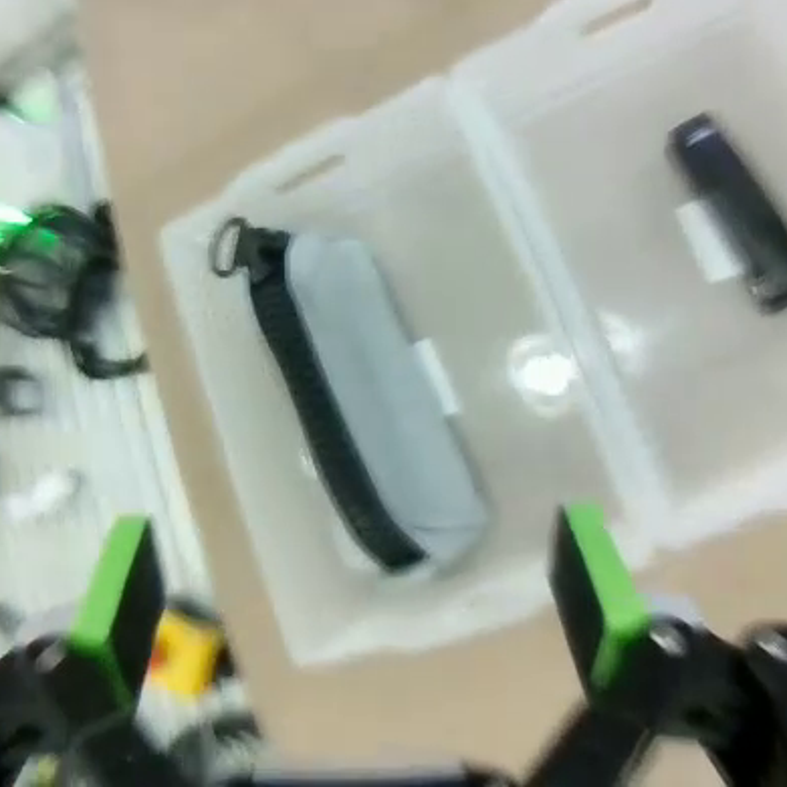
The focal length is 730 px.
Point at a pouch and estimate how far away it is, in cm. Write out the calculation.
Position in the image: (376, 404)
Endpoints: (276, 230), (446, 565)
Size in pixels = sqrt((446 - 276)**2 + (565 - 230)**2) = 376 px
Actual size ~ 21.5 cm
Distance = focal length * actual size / size in pixels = 730 * 21.5 / 376 = 41.7 cm
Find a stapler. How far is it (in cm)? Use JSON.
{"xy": [739, 212], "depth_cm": 35.1}
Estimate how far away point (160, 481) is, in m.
0.694
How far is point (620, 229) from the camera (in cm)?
42.2
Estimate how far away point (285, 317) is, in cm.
40.0
